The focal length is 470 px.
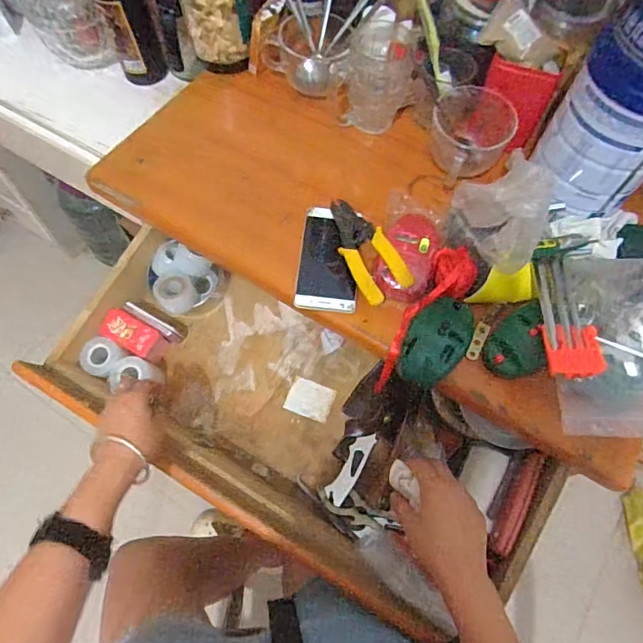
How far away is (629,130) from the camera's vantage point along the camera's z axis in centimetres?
44.9

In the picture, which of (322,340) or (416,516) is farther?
(322,340)

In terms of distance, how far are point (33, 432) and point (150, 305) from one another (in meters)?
1.065

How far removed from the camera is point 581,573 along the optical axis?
43.73 inches

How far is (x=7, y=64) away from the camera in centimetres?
84.7

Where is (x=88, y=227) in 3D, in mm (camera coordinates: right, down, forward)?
(-655, -265, 1330)

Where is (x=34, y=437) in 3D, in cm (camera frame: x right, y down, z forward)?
(-90.5, 36.7, 148.7)

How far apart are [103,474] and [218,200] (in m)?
0.358

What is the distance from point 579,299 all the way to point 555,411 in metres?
0.122

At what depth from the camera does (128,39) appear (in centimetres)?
69.4

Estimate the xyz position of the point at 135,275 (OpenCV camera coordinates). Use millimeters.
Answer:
(-272, -66, 689)

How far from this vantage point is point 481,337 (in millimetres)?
530

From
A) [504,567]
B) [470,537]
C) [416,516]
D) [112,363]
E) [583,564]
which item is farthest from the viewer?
[583,564]

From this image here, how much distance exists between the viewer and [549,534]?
1.126 metres

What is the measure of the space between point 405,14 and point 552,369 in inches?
20.29

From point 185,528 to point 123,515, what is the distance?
0.144 m

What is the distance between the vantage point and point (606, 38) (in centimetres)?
43.7

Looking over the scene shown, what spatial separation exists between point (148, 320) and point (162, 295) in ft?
0.146

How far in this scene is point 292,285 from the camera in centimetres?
55.9

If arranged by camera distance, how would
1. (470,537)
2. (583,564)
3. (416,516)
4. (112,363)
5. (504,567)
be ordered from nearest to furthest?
(470,537) → (416,516) → (504,567) → (112,363) → (583,564)

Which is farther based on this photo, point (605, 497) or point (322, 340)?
point (605, 497)

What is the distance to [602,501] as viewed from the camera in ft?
3.753
